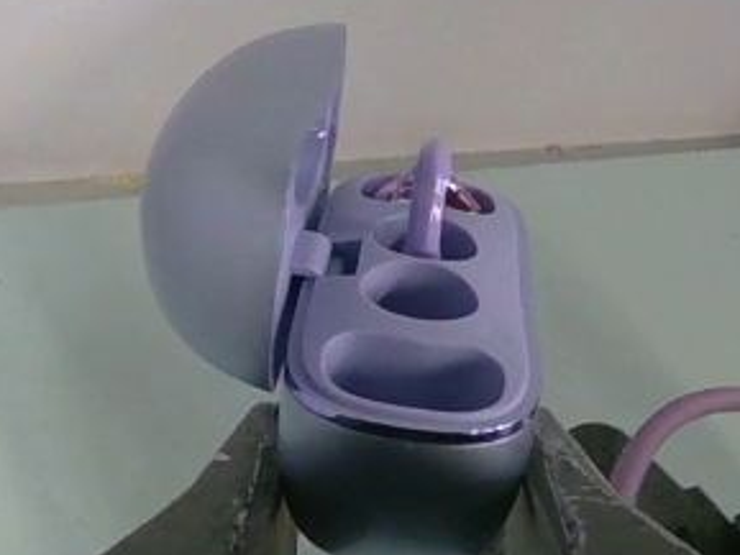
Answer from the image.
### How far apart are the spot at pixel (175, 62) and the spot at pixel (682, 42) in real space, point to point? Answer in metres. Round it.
Looks like 0.43 metres.

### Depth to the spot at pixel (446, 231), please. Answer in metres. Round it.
Estimated at 0.14 metres.

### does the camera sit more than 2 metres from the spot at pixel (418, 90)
no

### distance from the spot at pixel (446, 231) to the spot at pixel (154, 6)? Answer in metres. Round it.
Roughly 0.53 metres in a straight line.

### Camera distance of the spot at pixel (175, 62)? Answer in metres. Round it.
0.66 metres from the camera.

